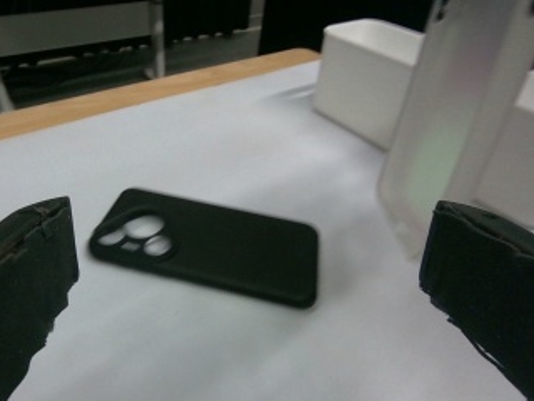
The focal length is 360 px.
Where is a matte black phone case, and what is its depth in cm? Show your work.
Position in the image: (209, 246)
Edges: (104, 219), (317, 269)
Span in the image = sqrt((317 - 104)^2 + (269 - 219)^2) = 219 px
Physical span: about 16.0 cm
Distance from the camera = focal length * physical span / span in the image = 360 * 16.0 / 219 = 26.3 cm
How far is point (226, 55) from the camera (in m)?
2.285
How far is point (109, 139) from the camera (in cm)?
37.8
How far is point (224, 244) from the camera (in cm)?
26.6
